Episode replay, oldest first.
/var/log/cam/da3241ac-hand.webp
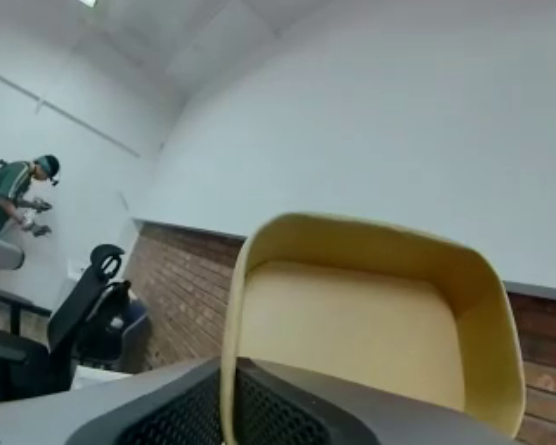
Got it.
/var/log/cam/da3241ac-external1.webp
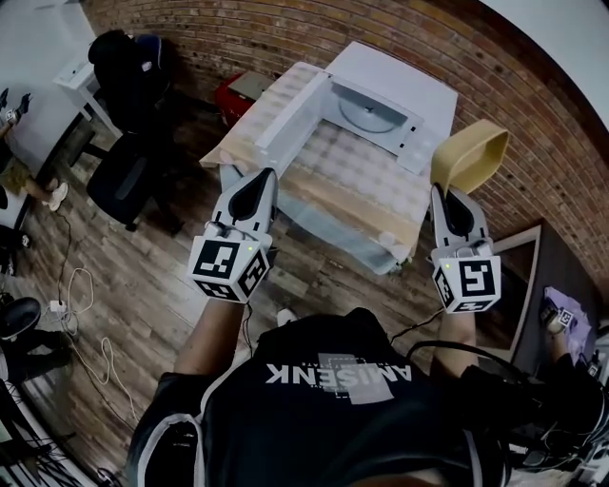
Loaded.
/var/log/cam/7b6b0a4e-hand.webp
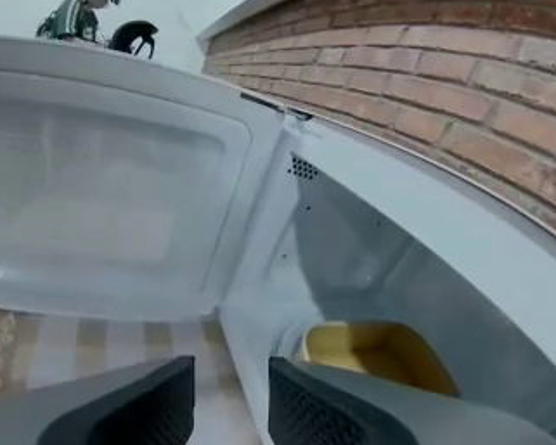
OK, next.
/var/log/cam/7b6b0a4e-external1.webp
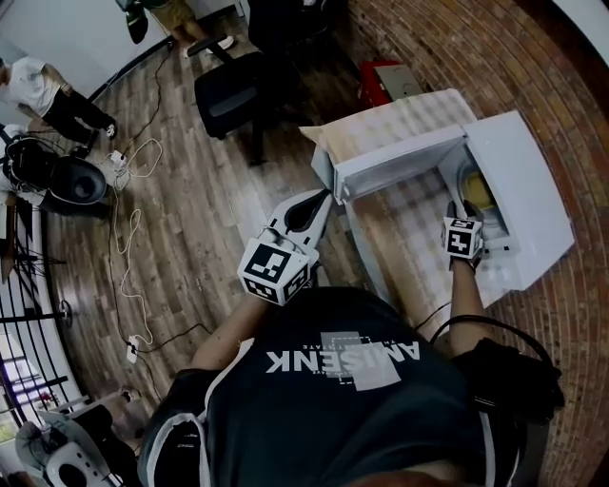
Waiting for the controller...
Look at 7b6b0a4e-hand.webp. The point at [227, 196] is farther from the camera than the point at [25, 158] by 9 centimeters.
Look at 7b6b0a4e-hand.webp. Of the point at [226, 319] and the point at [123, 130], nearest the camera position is the point at [123, 130].
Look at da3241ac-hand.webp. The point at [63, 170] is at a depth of 212 centimeters.
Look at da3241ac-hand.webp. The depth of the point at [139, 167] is 268 centimeters.
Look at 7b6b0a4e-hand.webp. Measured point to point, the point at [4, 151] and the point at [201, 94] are 14 centimeters apart.
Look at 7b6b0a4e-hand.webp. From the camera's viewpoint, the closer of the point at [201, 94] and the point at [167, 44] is the point at [201, 94].
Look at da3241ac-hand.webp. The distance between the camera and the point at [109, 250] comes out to 114 centimeters.
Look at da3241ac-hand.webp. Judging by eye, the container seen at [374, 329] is 15 centimeters from the camera.
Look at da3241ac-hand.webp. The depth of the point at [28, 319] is 172 centimeters.
